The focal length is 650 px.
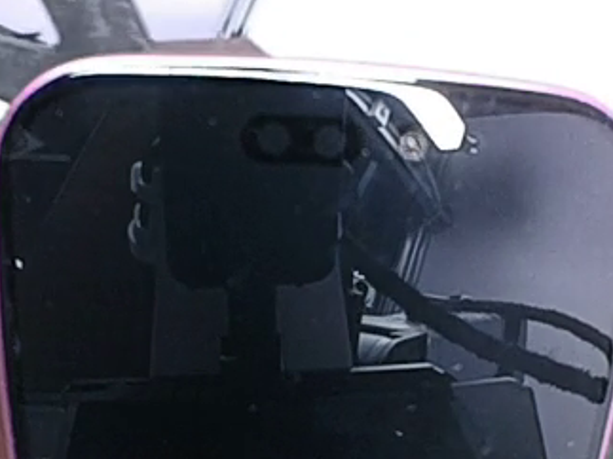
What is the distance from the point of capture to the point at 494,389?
0.07 m

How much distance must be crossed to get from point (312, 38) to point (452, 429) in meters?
0.75

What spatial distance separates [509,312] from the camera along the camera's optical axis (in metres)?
0.07

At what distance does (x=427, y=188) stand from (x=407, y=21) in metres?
0.67

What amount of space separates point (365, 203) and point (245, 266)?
13 millimetres

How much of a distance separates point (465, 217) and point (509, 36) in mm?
618

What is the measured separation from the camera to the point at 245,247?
0.205 feet

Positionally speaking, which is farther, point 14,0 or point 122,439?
point 14,0

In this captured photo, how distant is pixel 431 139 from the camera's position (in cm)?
6.3

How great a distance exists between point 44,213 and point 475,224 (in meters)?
0.04

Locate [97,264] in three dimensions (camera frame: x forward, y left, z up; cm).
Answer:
(6.1, 2.1, -0.3)

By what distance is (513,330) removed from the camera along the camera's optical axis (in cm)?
6.6

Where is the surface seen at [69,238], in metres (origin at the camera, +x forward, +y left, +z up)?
(0.061, 0.023, -0.001)

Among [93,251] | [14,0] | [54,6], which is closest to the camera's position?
[93,251]

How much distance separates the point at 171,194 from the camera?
0.201 feet

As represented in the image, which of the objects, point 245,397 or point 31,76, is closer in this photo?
point 245,397

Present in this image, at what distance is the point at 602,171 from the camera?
64 mm

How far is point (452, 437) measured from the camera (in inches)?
2.64

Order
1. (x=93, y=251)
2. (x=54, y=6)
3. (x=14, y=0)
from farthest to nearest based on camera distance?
(x=14, y=0), (x=54, y=6), (x=93, y=251)

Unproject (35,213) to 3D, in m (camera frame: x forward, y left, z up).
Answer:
(0.060, 0.027, 0.002)

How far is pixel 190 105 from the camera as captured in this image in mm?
60

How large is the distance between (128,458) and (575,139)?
59 millimetres

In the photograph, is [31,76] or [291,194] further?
[31,76]
